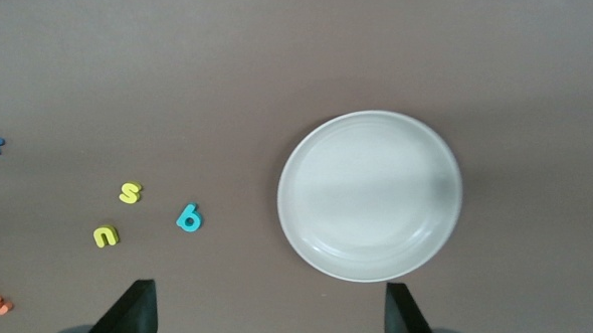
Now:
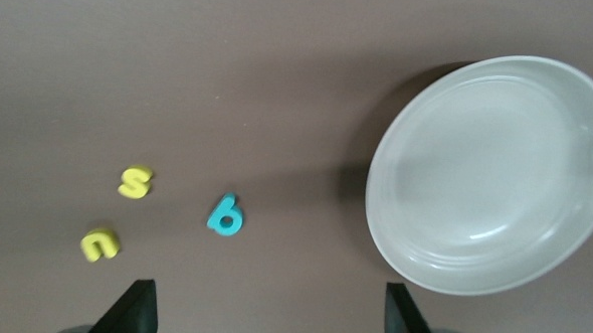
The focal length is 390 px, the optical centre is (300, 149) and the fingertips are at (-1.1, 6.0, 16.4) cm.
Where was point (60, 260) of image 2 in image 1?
[79, 245]
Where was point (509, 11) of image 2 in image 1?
[371, 82]
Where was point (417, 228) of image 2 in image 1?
[323, 233]
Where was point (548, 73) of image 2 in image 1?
[403, 123]
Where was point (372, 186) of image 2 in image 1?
[282, 200]
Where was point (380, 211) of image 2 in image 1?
[291, 219]
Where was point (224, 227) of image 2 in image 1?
[187, 226]
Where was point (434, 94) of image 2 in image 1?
[321, 135]
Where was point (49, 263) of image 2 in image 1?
[72, 247]
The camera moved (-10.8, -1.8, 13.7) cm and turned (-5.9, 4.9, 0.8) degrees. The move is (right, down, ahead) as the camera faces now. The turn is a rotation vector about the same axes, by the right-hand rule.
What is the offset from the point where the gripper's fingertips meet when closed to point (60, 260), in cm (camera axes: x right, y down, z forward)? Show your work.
Match in image 1: (79, 245)
Lens distortion: small
Without the rotation = (79, 245) rotated by (5.9, -4.9, -0.8) degrees = (39, 211)
Parallax in y = 211 - 260 = -49 px
Pixels from centre = 211 - 149 = 62 px
Depth = (focal length * move down - pixels from centre * move ahead) / parallax = (390 * (-1.8) - 62 * 13.7) / (-49) = (-702 - 849.4) / (-49) = -1551.4 / (-49) = 31.7 cm
Right of the camera ~ -19.7 cm
Down from the camera ~ 9.1 cm
From the fingertips = (right, down, depth) - fingertips = (-19.7, 9.1, 31.7) - (-1.1, 6.0, 16.4) = (-18.6, 3.1, 15.3) cm
Between the fingers? no
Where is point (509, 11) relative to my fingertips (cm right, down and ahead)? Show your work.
Match in image 1: (371, 82)
Lens distortion: small
Without the rotation = (371, 82) rotated by (5.9, -4.9, -0.8) degrees = (337, 40)
Parallax in x = 337 - 509 = -172 px
Pixels from centre = 337 - 300 = 37 px
Depth = (focal length * move right - pixels from centre * move ahead) / parallax = (390 * (-10.8) - 37 * 13.7) / (-172) = (-4212 - 506.9) / (-172) = -4718.9 / (-172) = 27.4 cm
Right of the camera ~ 14.9 cm
Down from the camera ~ -9.8 cm
From the fingertips = (right, down, depth) - fingertips = (14.9, -9.8, 27.4) - (-1.1, 6.0, 16.4) = (16.0, -15.8, 11.0) cm
Between the fingers? no
